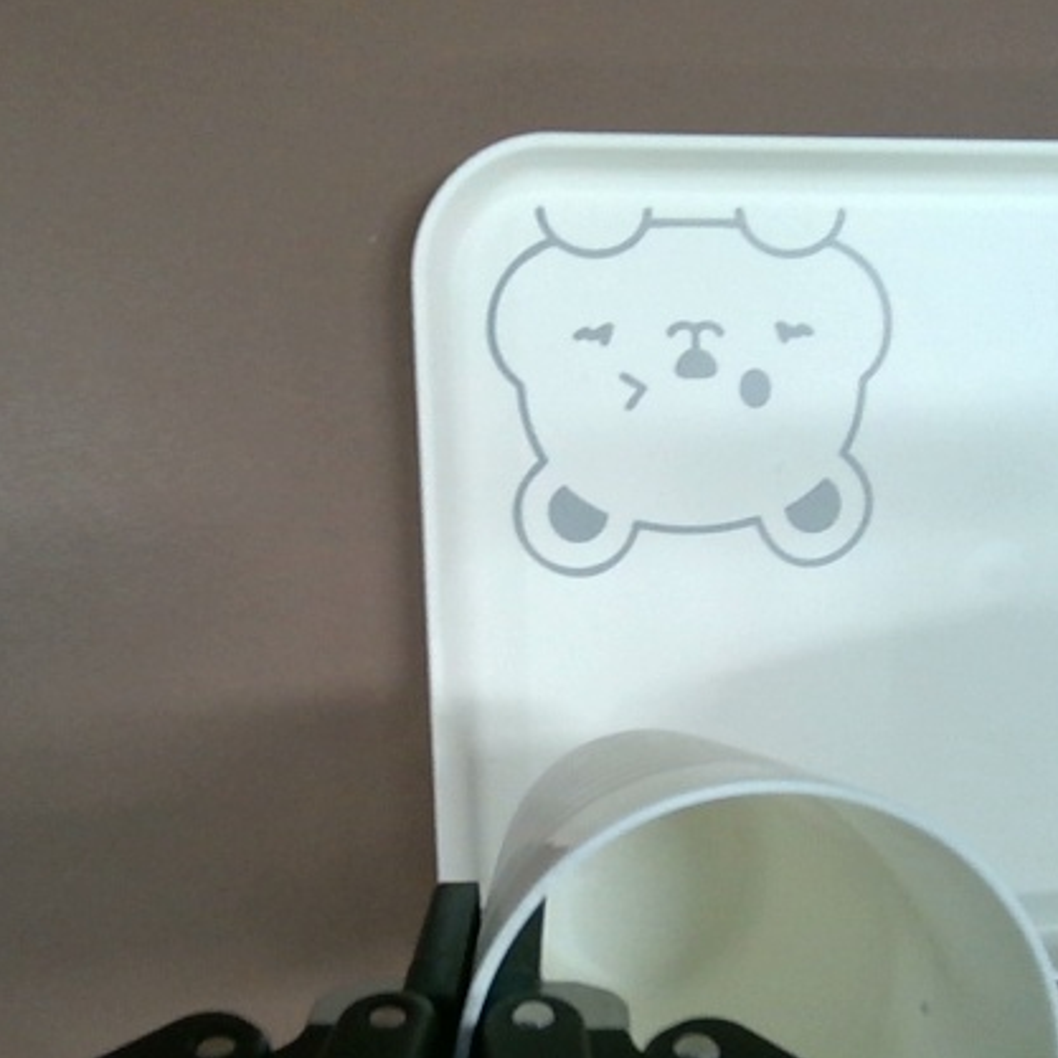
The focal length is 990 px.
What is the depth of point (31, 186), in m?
0.228
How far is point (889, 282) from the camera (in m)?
0.251
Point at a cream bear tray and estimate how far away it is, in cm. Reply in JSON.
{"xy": [907, 468], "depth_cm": 25.7}
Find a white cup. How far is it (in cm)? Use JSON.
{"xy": [709, 879], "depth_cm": 20.2}
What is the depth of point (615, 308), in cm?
24.3
